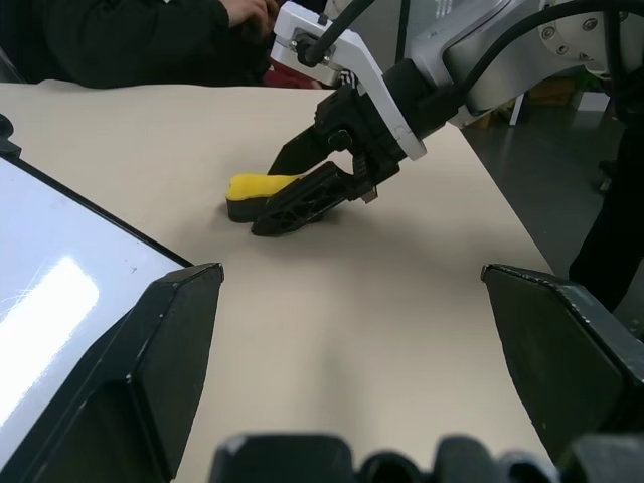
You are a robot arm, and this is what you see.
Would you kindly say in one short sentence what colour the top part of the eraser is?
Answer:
The top part of the eraser is yellow.
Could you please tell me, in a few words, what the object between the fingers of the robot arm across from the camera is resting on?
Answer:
On the table
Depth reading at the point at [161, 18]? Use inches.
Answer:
24.1 inches
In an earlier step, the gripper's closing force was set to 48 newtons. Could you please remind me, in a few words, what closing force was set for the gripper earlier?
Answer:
48 newtons
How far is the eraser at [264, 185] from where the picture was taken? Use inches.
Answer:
10.9 inches
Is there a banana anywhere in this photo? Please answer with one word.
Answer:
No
